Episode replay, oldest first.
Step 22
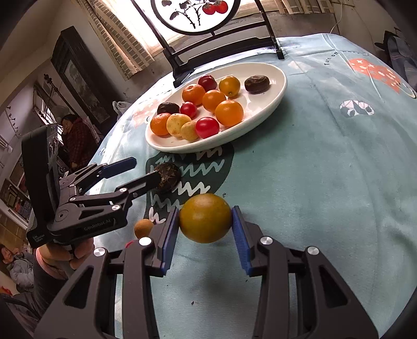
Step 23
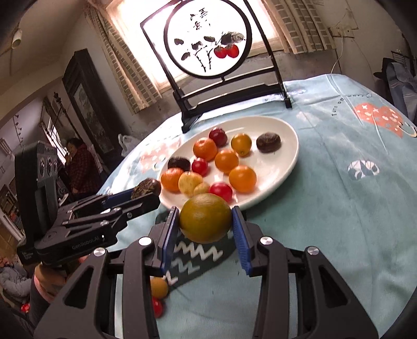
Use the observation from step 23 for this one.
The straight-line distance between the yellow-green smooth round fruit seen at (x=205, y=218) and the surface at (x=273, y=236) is 9.4 centimeters.
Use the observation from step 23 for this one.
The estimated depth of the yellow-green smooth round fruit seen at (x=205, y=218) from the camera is 10.8 centimeters.
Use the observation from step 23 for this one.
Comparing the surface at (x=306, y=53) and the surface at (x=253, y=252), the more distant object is the surface at (x=306, y=53).
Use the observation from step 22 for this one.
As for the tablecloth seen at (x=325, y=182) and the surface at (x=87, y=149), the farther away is the surface at (x=87, y=149).
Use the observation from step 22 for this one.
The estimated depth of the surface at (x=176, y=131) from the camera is 22.9 centimeters.
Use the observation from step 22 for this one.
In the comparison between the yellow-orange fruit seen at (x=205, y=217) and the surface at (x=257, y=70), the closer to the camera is the yellow-orange fruit seen at (x=205, y=217).
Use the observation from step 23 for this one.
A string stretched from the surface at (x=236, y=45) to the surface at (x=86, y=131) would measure 198.3 centimeters.
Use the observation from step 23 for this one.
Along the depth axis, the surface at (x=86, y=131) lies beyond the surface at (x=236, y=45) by 120.1 centimeters.
